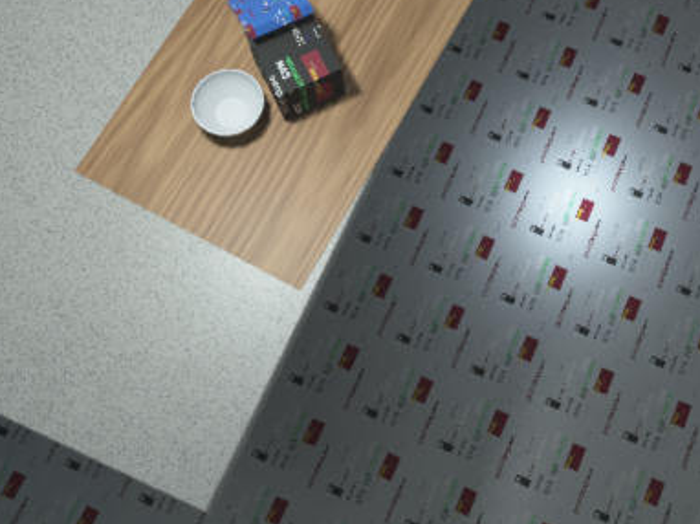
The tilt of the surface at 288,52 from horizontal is 0 deg.
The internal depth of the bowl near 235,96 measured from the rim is 0.03 m.
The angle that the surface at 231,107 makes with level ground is 2 deg.
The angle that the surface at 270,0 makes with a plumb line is 53 deg.
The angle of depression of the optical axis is 73 deg.
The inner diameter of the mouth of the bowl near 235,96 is 0.08 m.
